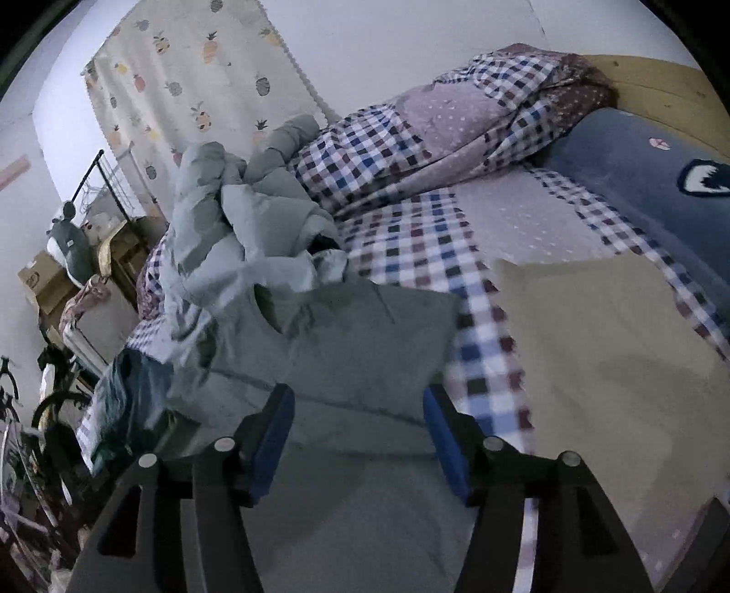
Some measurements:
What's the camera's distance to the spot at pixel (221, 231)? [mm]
551mm
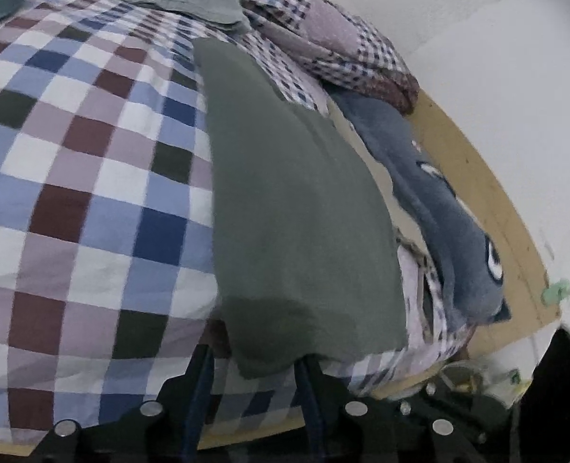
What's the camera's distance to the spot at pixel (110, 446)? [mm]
52mm
